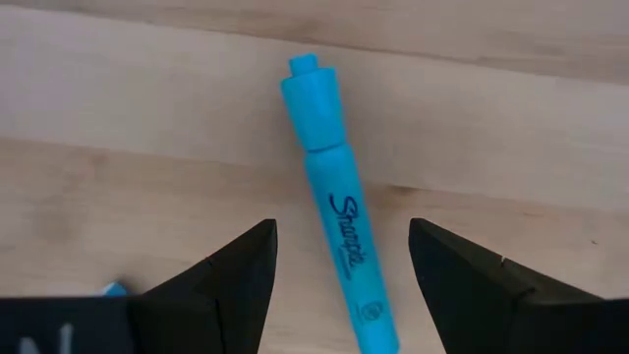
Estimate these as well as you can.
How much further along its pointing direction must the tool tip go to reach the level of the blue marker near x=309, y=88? approx. 0.006 m
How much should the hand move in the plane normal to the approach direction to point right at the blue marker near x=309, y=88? 0.013 m left, then 0.048 m up
